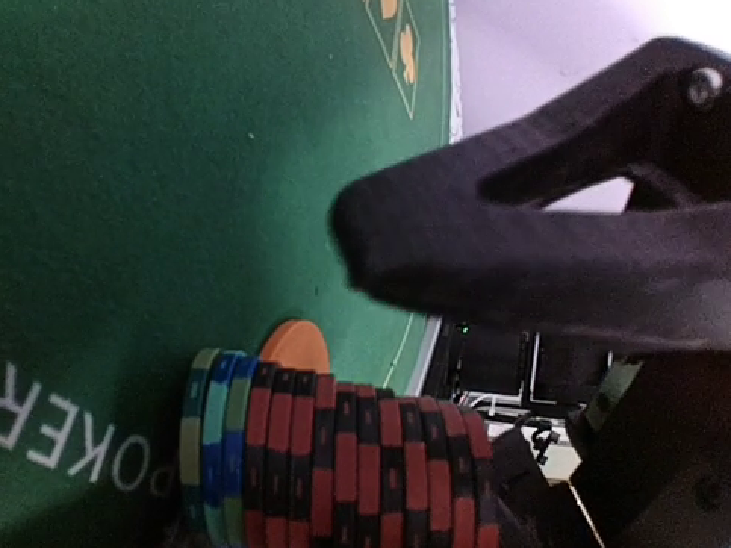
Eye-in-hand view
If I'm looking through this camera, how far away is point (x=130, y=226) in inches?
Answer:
3.0
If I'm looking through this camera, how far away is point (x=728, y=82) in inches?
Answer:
2.5
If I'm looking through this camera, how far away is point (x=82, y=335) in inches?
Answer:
2.7
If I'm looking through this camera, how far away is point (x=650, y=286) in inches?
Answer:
1.7
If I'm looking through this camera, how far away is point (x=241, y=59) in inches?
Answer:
4.1
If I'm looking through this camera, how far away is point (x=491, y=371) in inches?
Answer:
16.9
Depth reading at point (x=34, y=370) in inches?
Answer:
2.3
